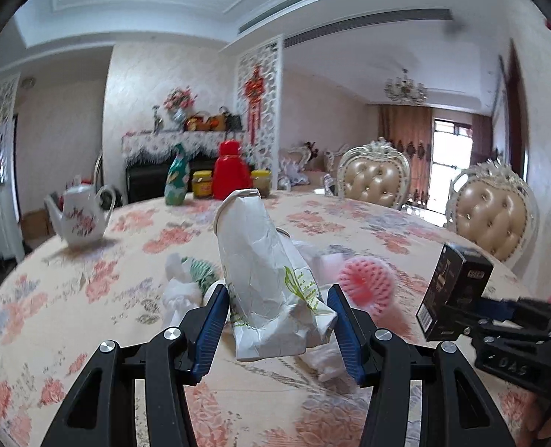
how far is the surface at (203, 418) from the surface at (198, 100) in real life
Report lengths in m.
approximately 3.17m
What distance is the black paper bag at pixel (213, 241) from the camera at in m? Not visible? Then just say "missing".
missing
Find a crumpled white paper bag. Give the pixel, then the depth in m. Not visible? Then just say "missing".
(269, 286), 0.10m
